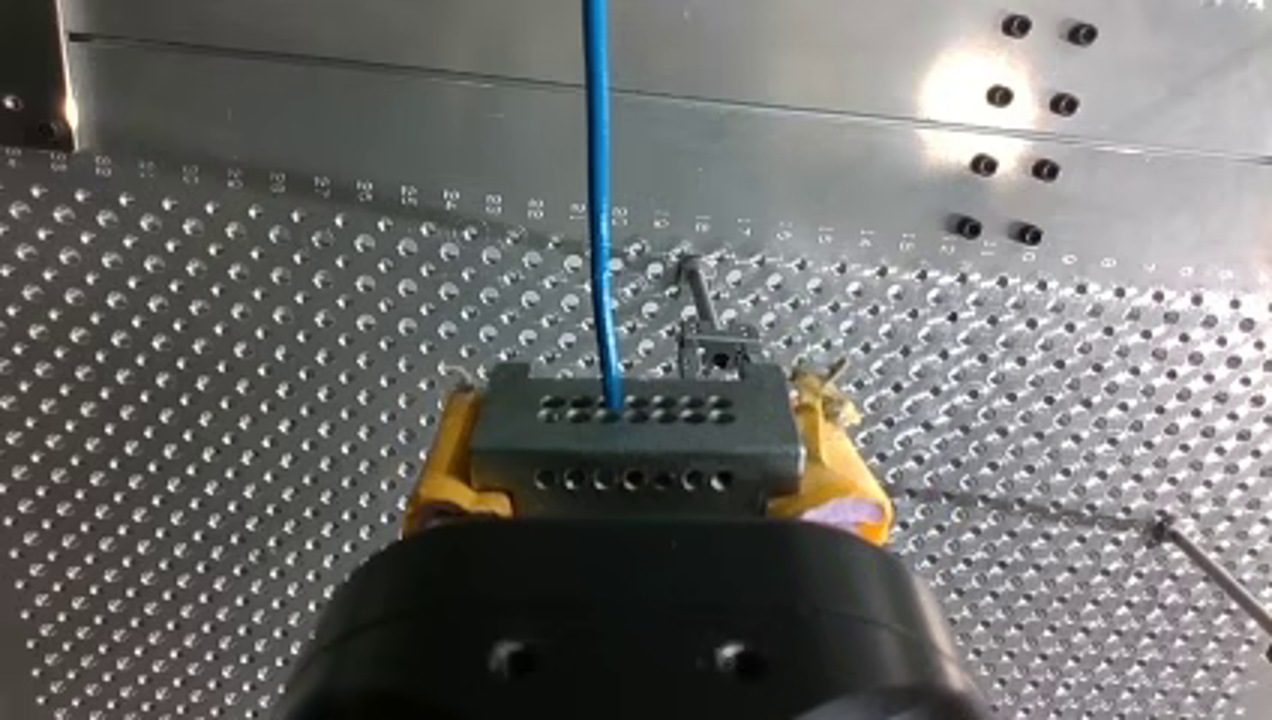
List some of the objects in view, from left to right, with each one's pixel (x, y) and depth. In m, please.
metal rod: [691, 268], 0.437 m
metal rod: [1225, 580], 0.453 m

